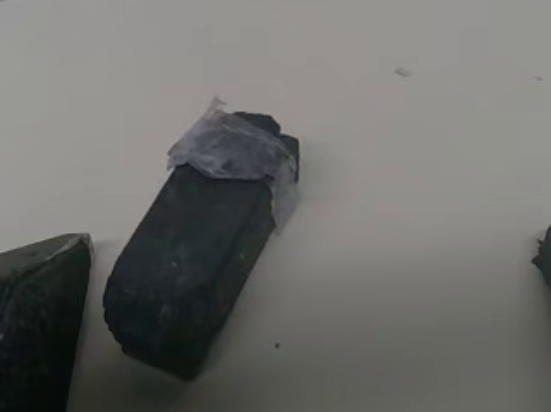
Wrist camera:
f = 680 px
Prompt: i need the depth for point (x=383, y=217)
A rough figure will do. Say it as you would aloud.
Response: Twelve centimetres

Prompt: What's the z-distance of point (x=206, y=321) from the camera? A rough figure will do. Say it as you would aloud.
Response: Nine centimetres

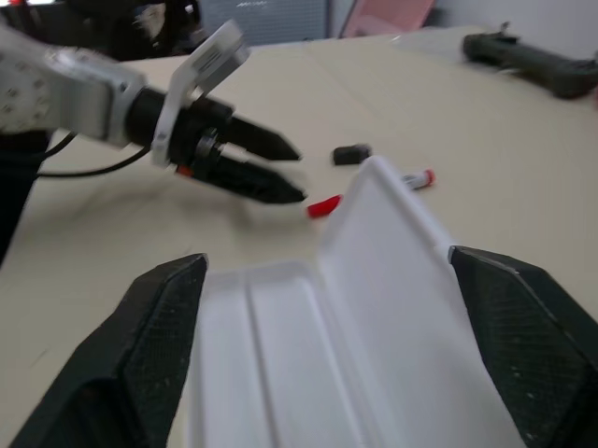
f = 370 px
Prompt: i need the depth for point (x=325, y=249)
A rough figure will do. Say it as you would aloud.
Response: Twenty-five centimetres

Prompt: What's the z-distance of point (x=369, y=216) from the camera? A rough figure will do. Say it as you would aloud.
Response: Twenty-one centimetres

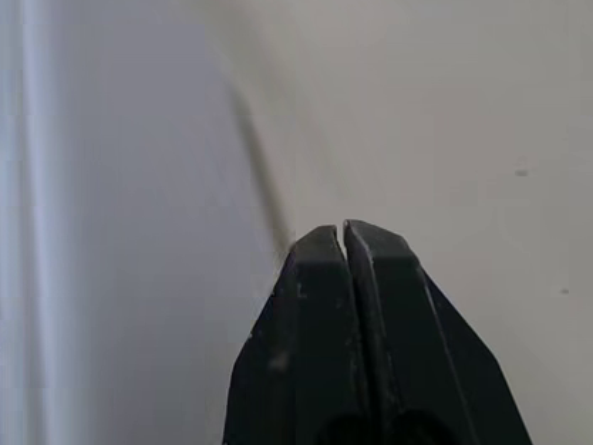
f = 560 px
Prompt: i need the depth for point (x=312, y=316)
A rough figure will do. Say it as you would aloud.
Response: Seven centimetres

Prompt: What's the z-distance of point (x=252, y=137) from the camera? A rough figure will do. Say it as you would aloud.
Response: Twenty-one centimetres

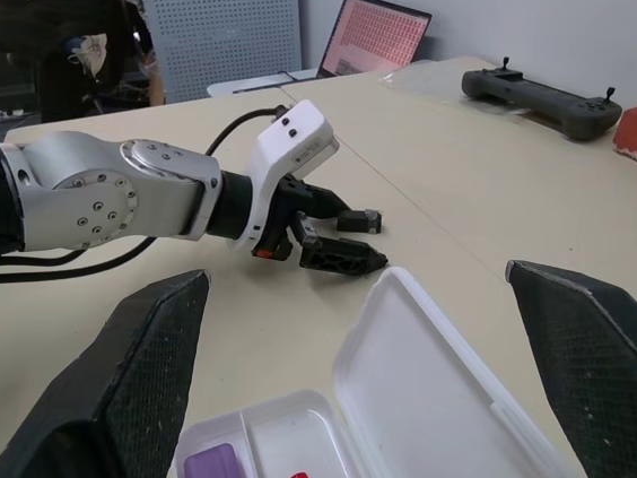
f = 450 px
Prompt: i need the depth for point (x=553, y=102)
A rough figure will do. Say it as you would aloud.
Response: Fifty-eight centimetres

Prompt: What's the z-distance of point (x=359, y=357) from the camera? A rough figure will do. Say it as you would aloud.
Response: Twenty-four centimetres

